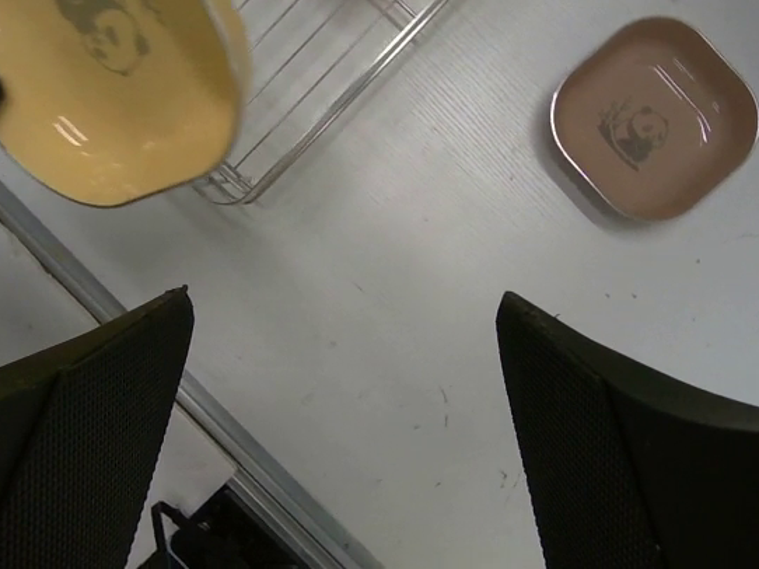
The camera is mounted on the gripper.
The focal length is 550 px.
If this photo were printed mirror-reversed across a two-page spread, which page would the yellow plate at <93, 0> be on, left or right? Answer in JSON.
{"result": "right"}
If I poke the yellow plate at <93, 0> on its right side, will it slide toward the centre of the photo? Answer in JSON.
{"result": "no"}
If the tan-pink plate at <656, 119> were pushed directly away from the centre of the photo, which way would it move in the image, right or left? Answer in JSON.
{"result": "right"}
